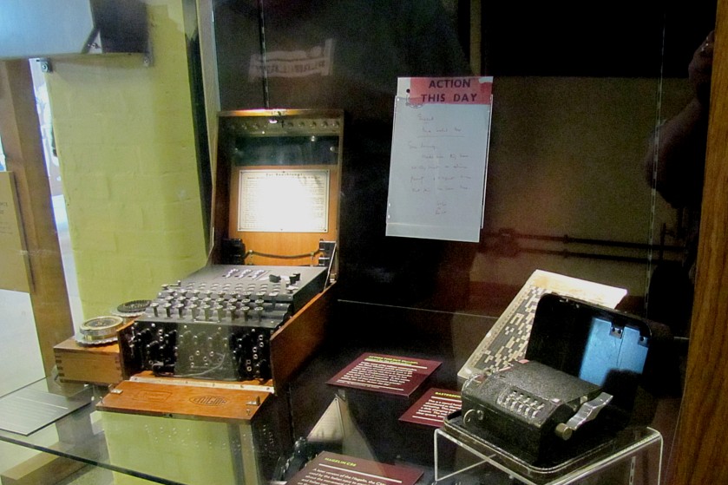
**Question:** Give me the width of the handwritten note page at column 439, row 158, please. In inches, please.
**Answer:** 6.4 inches

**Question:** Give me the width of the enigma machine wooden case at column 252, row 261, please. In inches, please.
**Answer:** 8.8 inches

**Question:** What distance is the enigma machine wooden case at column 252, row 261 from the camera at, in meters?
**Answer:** 1.844 meters

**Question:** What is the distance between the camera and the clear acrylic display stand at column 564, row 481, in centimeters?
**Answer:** 127.3 centimeters

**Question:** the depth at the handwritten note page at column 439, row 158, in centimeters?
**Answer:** 169.1 centimeters

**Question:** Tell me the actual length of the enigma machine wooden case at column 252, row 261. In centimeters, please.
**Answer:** 59.2 centimeters

